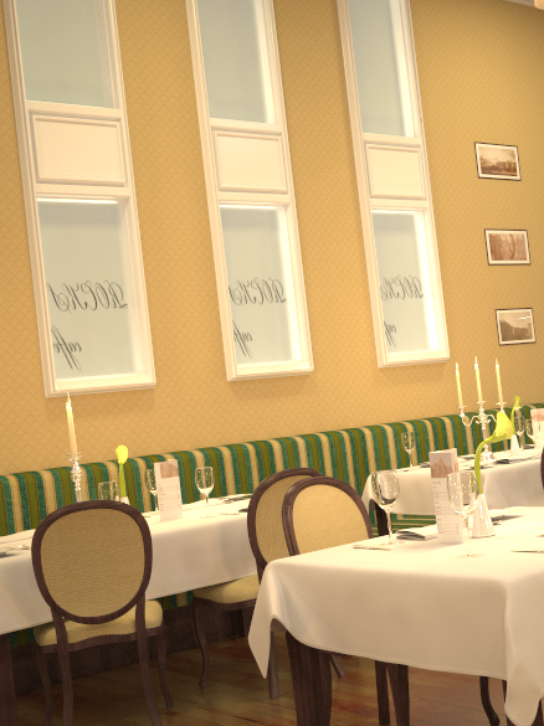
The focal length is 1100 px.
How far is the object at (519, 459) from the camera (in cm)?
640.6
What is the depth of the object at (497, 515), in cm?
377.0
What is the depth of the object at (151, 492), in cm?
556.4
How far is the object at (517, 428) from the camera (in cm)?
701.8
